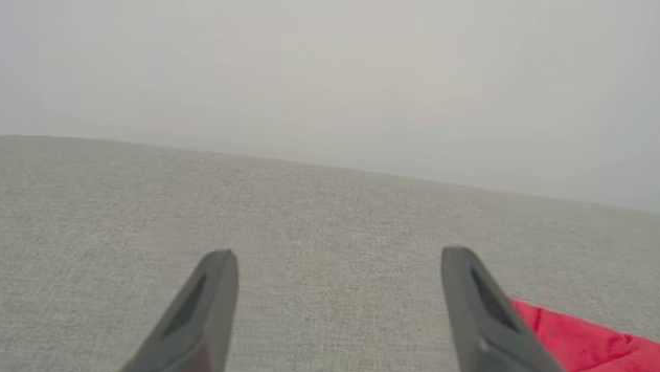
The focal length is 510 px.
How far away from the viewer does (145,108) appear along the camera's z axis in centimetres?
62.6

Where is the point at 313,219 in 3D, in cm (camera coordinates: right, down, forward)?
(-1.2, 2.3, 35.8)

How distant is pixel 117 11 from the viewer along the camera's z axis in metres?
0.570

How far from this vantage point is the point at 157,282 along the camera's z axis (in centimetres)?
28.9

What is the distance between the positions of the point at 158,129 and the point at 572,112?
516 mm

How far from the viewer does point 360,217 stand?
365 mm

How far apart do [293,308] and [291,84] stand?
383 mm

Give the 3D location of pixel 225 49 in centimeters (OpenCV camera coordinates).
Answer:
(-12.0, -15.6, 59.2)

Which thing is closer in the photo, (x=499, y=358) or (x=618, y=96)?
(x=499, y=358)

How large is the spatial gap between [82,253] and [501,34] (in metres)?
0.493

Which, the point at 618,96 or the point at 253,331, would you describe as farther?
the point at 618,96

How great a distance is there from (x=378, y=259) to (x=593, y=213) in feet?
0.631

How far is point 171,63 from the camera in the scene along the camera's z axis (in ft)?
1.965

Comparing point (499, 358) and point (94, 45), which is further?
point (94, 45)

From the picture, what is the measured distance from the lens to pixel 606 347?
0.828ft

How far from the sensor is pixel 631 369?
23.0 centimetres

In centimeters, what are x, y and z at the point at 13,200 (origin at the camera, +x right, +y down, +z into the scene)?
(-21.5, 1.0, 35.4)

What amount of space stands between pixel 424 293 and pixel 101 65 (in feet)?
1.583

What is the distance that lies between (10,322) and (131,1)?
414mm

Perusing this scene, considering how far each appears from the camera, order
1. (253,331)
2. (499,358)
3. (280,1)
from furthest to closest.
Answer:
(280,1)
(253,331)
(499,358)

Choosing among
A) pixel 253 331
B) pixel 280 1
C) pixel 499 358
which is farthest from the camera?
pixel 280 1

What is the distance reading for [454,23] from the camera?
0.581m

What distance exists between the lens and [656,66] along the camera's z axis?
60.7 centimetres
